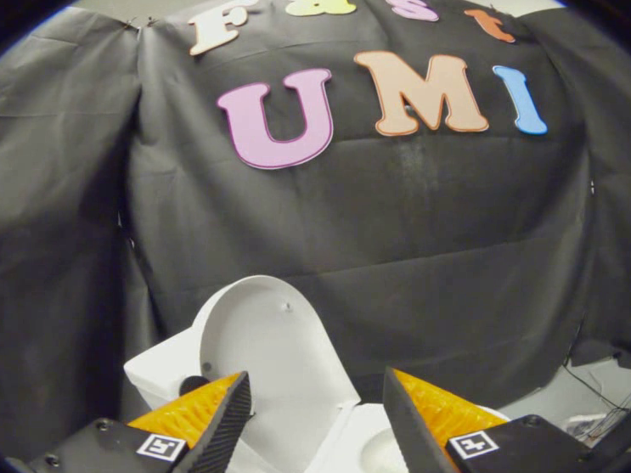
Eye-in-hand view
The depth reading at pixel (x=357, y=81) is 64.1 centimetres.
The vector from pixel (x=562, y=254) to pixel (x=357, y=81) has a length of 92.6 centimetres.
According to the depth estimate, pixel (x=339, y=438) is 38.8 centimetres from the camera.
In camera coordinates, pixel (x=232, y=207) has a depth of 72.7 centimetres.
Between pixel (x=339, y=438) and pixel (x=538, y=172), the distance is 99.8 centimetres.
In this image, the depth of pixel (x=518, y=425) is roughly 5.4 centimetres.
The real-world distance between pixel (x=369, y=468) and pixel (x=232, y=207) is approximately 76.3 centimetres.
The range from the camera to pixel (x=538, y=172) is 66.1 centimetres.
